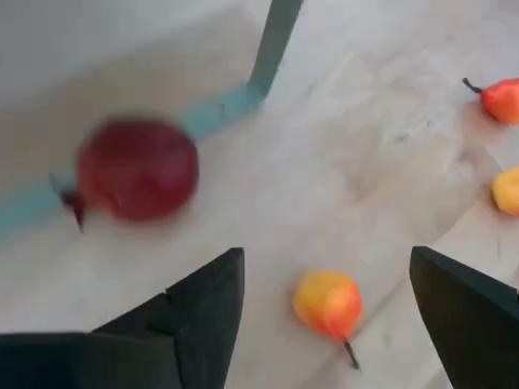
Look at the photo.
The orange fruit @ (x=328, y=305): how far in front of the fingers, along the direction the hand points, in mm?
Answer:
Approx. 28 millimetres.
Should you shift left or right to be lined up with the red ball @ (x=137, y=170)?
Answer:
Left, judging by the image.
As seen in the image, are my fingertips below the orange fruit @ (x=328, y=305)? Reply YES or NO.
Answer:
NO.
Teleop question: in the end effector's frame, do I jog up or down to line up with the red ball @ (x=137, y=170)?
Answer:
The gripper should go up.
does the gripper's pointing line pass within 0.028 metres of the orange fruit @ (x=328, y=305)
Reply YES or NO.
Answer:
NO.
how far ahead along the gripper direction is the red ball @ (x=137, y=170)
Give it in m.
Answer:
It's 0.026 metres.
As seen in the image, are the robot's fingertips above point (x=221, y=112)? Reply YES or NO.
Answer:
NO.
